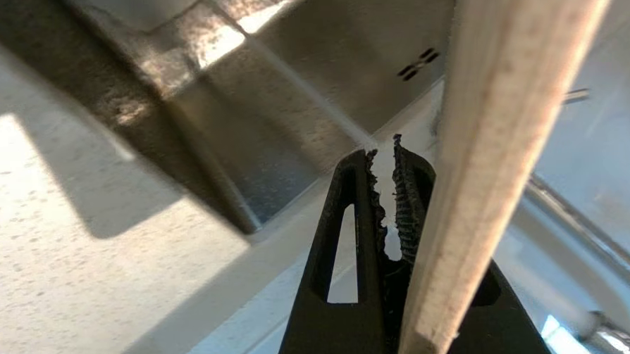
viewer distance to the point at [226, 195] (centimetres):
45.0
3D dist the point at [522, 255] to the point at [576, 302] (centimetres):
6.6
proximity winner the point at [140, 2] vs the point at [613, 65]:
point at [140, 2]
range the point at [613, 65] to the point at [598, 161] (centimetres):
13.2
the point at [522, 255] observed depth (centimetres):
45.7
